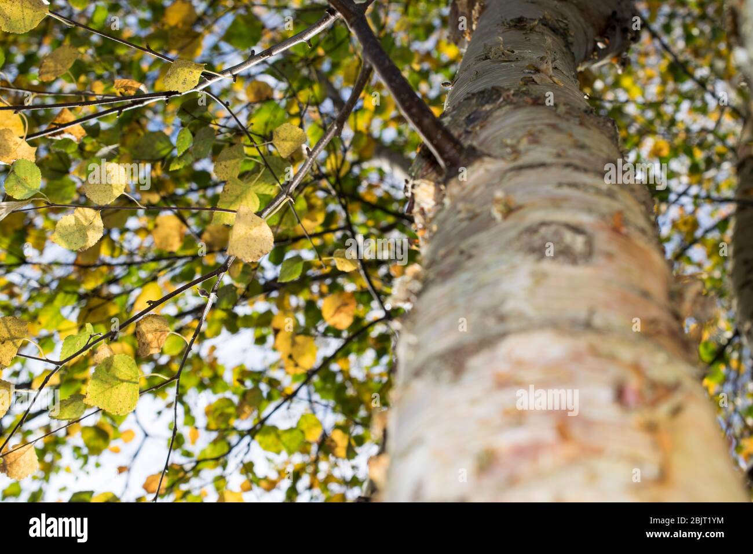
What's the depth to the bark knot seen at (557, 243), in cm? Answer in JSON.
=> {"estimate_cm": 49.7}
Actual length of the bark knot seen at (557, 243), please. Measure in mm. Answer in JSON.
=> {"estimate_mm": 60}
